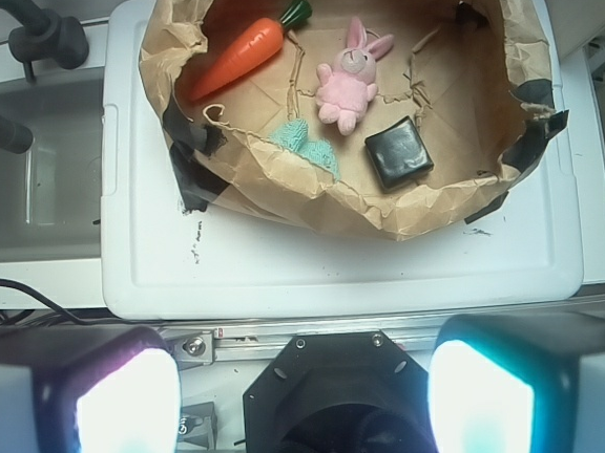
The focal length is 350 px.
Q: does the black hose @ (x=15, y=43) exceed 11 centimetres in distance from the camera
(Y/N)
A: Y
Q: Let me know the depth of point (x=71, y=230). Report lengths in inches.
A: 11.9
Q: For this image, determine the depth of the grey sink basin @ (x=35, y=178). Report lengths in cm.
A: 31.0
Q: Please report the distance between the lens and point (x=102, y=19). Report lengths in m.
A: 0.318
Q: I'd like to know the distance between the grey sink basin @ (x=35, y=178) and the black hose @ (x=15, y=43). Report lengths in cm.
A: 12.4
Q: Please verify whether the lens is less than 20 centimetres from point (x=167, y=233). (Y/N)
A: N
